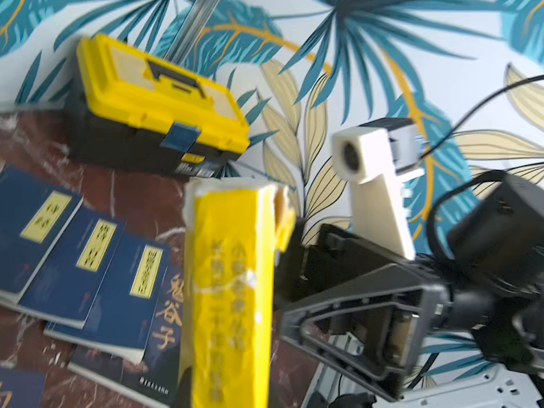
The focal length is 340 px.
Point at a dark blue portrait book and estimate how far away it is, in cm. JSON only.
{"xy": [119, 320], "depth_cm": 47.2}
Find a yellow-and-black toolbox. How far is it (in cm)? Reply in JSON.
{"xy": [152, 118], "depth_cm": 60.4}
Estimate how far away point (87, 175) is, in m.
0.641
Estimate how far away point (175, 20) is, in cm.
82.6
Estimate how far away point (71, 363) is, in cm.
42.6
